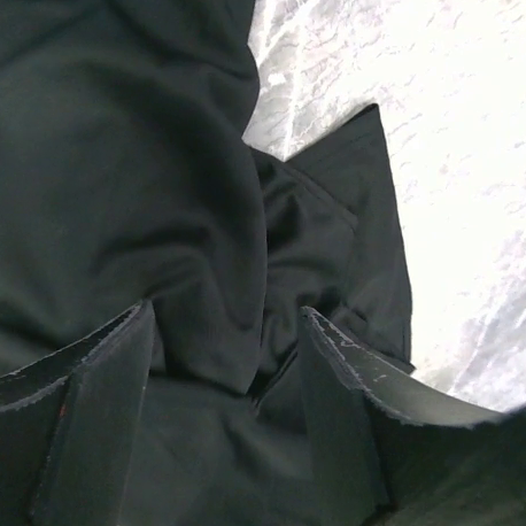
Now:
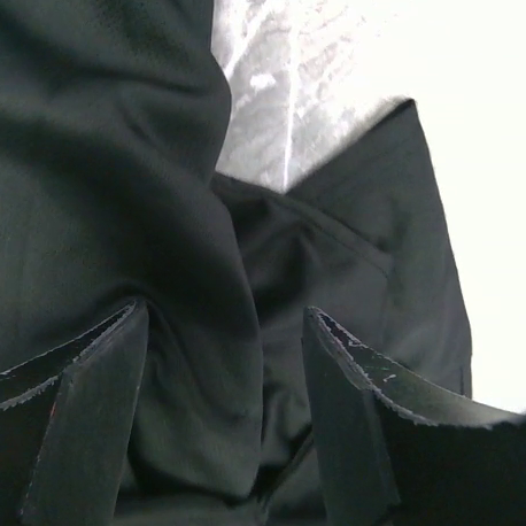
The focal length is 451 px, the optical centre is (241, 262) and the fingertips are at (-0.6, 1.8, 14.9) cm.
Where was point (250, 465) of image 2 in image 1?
[251, 368]
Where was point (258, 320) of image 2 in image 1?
[267, 258]
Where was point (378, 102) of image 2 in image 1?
[353, 104]
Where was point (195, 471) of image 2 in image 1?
[210, 363]
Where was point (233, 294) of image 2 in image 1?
[254, 231]
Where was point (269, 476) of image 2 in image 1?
[262, 381]
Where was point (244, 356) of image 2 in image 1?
[253, 282]
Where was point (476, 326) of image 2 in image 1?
[415, 289]
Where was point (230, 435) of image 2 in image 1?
[239, 341]
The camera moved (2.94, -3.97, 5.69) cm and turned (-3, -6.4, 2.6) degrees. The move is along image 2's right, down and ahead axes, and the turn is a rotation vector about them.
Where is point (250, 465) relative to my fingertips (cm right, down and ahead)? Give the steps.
Same point in image 1: (251, 368)
Lens distortion: small
Without the rotation = (251, 368) rotated by (3, 6.4, -2.6) degrees = (306, 343)
Shift in y = 343 - 465 = -122 px
Pixels from centre = 343 - 262 = 81 px
Depth = (focal length * move down - pixels from centre * move ahead) / shift = (451 * (-3.97) - 81 * 5.69) / (-122) = (-1790.47 - 460.89) / (-122) = -2251.36 / (-122) = 18.5 cm
Right of the camera = (x - centre x) * depth / focal length = (250 - 241) * 18.5 / 451 = 0.4 cm
Down from the camera = (y - centre y) * depth / focal length = (465 - 262) * 18.5 / 451 = 8.3 cm
Offset = (right, down, depth) - fingertips = (0.4, 8.3, 18.5) - (-0.6, 1.8, 14.9) = (1.0, 6.5, 3.6) cm
Between the fingers? no
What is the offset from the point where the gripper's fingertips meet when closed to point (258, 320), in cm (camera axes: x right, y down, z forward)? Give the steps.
Same point in image 1: (267, 258)
Lens distortion: small
Without the rotation = (267, 258) rotated by (3, 6.4, -2.6) degrees = (317, 232)
Shift in y = 232 - 320 = -88 px
Pixels from centre = 232 - 262 = -30 px
Depth = (focal length * move down - pixels from centre * move ahead) / shift = (451 * (-3.97) - (-30) * 5.69) / (-88) = (-1790.47 - (-170.7)) / (-88) = -1619.77 / (-88) = 18.4 cm
Right of the camera = (x - centre x) * depth / focal length = (258 - 241) * 18.4 / 451 = 0.7 cm
Down from the camera = (y - centre y) * depth / focal length = (320 - 262) * 18.4 / 451 = 2.4 cm
Offset = (right, down, depth) - fingertips = (0.7, 2.4, 18.4) - (-0.6, 1.8, 14.9) = (1.3, 0.6, 3.5) cm
Between the fingers? no
